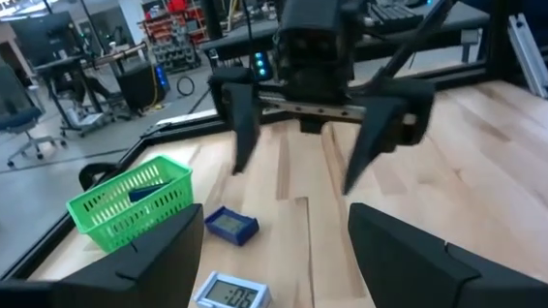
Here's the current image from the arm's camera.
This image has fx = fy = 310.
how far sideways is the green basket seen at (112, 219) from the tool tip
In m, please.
left 0.172 meters
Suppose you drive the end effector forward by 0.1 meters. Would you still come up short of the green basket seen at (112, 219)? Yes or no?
yes
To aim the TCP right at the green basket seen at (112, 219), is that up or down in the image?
down
